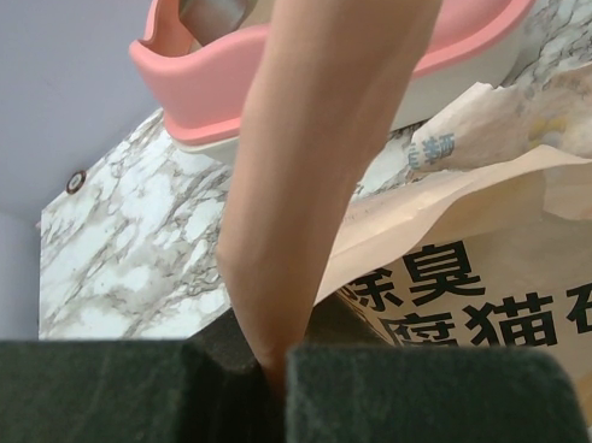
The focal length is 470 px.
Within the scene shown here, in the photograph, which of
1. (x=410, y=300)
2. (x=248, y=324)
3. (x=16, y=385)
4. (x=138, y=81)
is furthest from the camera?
(x=138, y=81)

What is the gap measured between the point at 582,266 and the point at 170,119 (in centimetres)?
38.8

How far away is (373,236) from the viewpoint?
0.118m

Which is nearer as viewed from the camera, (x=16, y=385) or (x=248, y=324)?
(x=16, y=385)

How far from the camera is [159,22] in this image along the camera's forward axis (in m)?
0.462

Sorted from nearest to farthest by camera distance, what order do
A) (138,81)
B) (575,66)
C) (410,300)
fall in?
(410,300) → (575,66) → (138,81)

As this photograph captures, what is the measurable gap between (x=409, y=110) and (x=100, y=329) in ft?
1.331

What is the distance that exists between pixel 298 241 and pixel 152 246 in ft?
1.661

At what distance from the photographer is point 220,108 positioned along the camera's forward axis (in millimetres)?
404

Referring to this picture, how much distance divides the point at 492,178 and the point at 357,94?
7.1 centimetres

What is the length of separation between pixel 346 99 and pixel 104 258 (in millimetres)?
588

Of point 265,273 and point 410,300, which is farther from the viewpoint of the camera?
point 410,300

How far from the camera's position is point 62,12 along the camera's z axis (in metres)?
0.577

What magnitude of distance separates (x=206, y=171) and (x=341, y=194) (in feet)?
1.635

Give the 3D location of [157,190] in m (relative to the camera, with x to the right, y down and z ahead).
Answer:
(-0.173, -0.039, 0.598)

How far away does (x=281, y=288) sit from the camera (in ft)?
0.256

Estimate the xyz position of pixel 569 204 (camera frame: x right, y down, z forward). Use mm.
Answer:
(85, -5, 141)

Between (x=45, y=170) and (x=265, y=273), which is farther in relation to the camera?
(x=45, y=170)

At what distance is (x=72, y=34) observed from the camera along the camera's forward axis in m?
0.599

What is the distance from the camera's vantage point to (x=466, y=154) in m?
0.145

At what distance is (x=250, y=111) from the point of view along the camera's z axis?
66mm

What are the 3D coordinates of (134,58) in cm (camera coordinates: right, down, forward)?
(-13.8, -14.0, 40.5)

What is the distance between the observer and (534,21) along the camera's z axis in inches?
15.52
